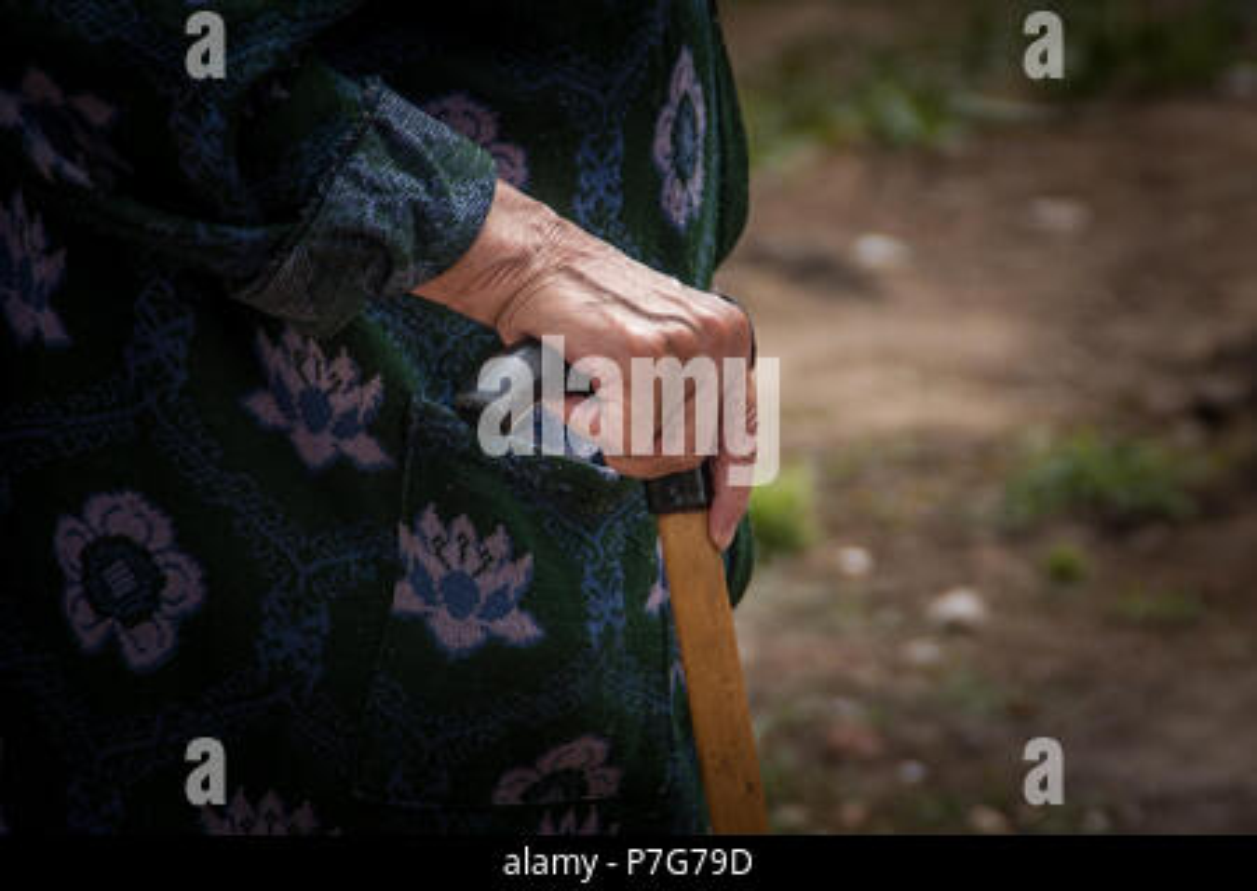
So how far away from us is the grey cuff in this picture, in cm? Reply in plain English. I'd say 74.1 cm.
camera to the walking cane distance pls
(Unit: cm) Reply in plain English. Close to 83.7 cm.
